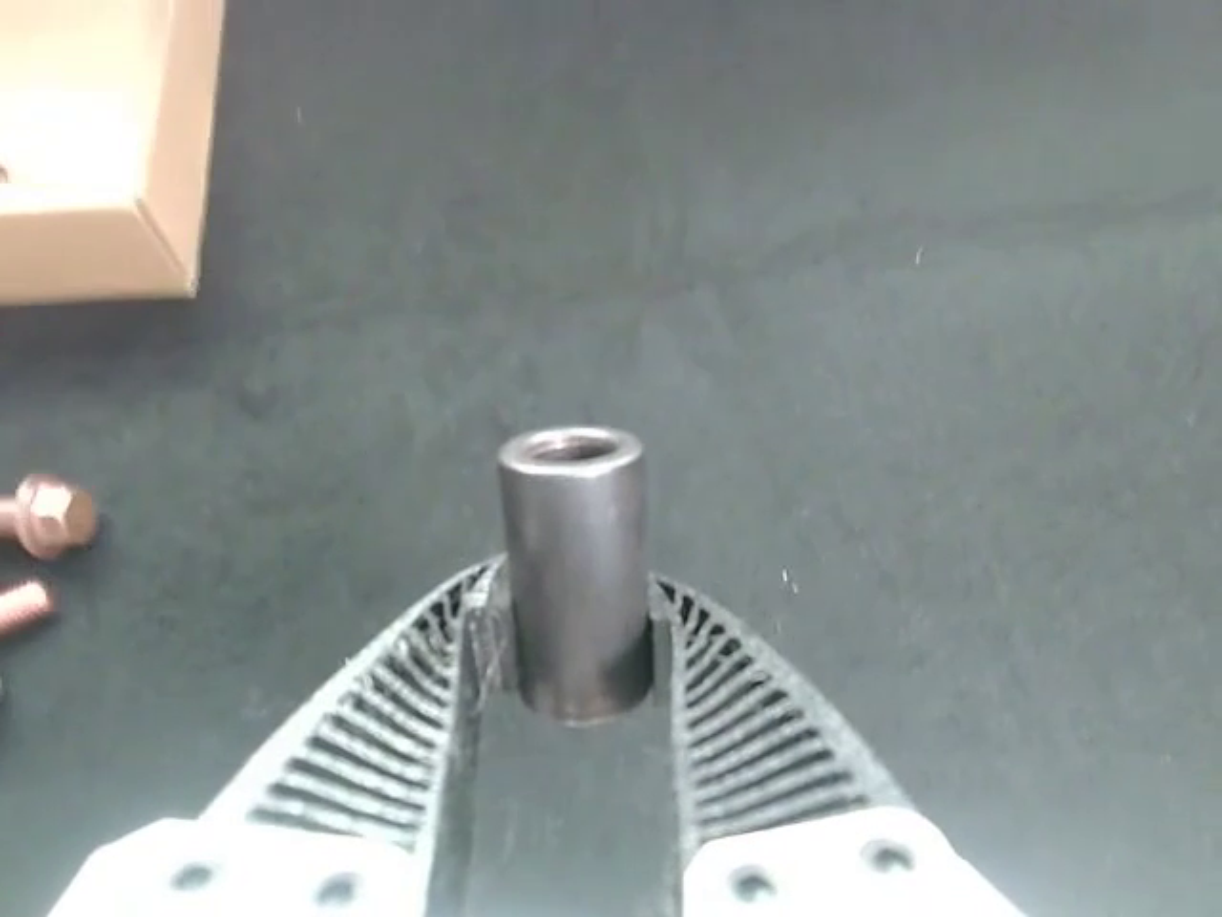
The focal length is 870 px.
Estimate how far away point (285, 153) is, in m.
0.30
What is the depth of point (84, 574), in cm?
23.5
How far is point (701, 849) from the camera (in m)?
0.08
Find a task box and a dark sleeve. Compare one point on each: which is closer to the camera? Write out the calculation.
Task box: pixel (96, 153), depth ≈ 29.2 cm
Dark sleeve: pixel (571, 556), depth ≈ 11.1 cm
Depths: 11.1 < 29.2
Closer to the camera: dark sleeve
